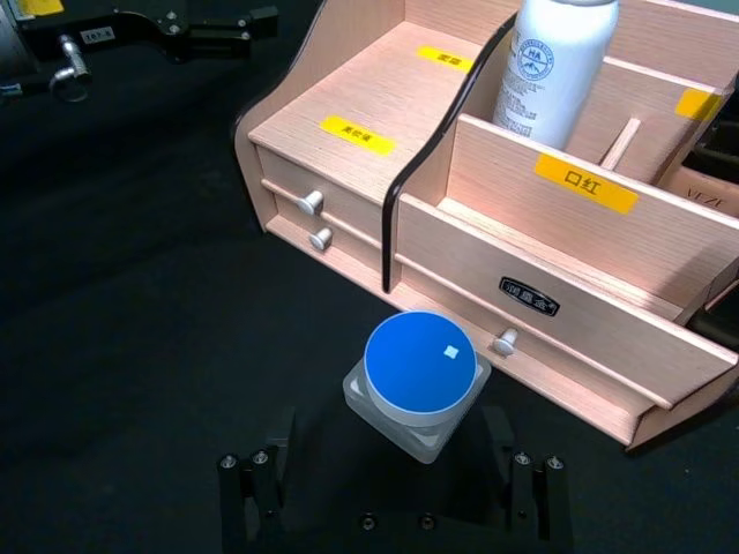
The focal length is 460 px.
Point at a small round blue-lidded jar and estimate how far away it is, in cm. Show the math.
Pixel: (419, 354)
Endpoints: (420, 312), (420, 426)
Size in the image = 426 − 312 = 114 px
Physical size ≈ 5.5 cm
Depth = focal length × physical size / size in the image = 460 × 5.5 / 114 = 22.2 cm
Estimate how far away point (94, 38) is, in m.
0.275
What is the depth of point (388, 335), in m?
0.225
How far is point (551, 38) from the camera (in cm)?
19.8
